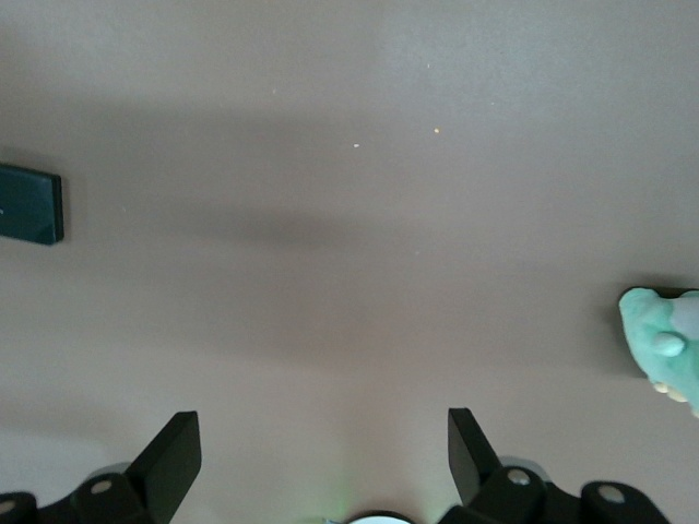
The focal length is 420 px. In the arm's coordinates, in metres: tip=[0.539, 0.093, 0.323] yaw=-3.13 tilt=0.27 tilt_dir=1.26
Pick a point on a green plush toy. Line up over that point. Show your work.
Green plush toy: pixel (664, 344)
Where the gripper would land: (364, 209)
Gap right in the image ≈ 0.297 m
Gap up in the image ≈ -0.111 m
Image right, in the arm's axes = (cos(yaw), sin(yaw)) = (cos(-3.13), sin(-3.13)) = (-1.000, -0.012)
Image up, in the arm's axes = (-sin(yaw), cos(yaw)) = (0.012, -1.000)
Move = gap right × image right + gap up × image up = 0.297 × (-1.000, -0.012) + (-0.111) × (0.012, -1.000) = (-0.298, 0.107) m
New position = tip + move = (0.539, 0.093) + (-0.298, 0.107) = (0.241, 0.200) m
Length of the move = √((-0.298)² + 0.107²) = 0.317 m
Lined up before moving (within 0.02 m)? 0.317 ≥ 0.02, so no
